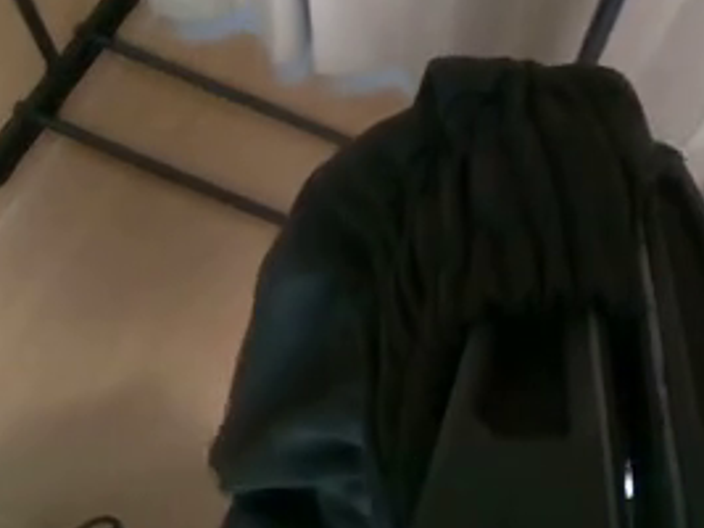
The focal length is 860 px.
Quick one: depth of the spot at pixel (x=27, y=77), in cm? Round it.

146 cm

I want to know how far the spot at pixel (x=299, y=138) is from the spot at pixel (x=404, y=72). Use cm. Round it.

20 cm

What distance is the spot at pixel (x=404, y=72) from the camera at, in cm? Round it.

141 cm

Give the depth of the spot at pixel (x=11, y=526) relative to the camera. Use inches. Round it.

48 in

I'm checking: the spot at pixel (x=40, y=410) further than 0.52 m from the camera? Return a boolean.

true

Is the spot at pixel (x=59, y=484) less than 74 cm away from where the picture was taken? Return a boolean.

false

